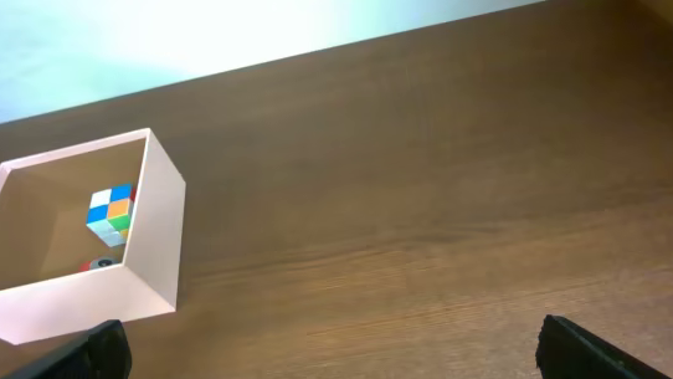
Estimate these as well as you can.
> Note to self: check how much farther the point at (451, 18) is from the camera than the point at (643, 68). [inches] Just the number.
5.4
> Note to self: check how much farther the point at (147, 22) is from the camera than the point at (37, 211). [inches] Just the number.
5.1
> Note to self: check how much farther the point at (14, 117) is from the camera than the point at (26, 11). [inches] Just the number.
4.9
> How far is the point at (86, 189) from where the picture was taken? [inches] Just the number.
20.3
